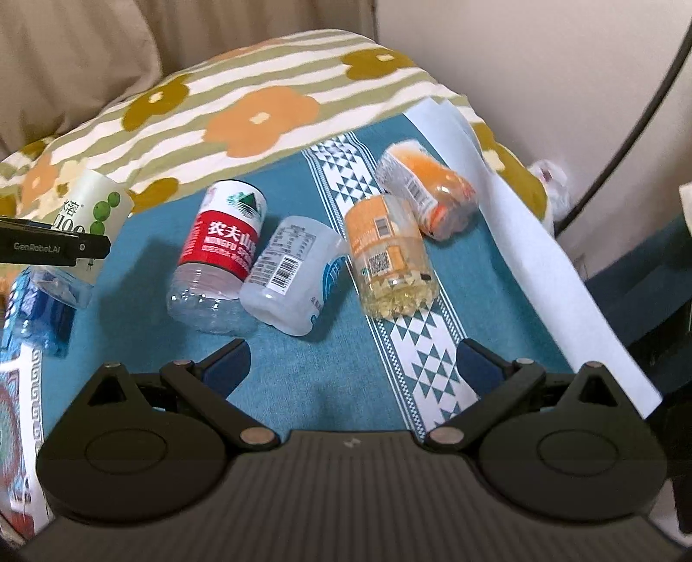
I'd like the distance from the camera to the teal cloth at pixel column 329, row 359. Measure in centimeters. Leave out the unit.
23.5
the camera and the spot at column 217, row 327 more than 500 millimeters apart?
no
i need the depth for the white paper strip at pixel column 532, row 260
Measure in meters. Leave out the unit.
0.213
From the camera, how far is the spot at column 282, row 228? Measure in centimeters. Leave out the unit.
23.0
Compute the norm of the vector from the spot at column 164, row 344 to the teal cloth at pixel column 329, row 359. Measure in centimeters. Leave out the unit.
14.8
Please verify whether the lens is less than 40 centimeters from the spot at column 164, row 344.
yes
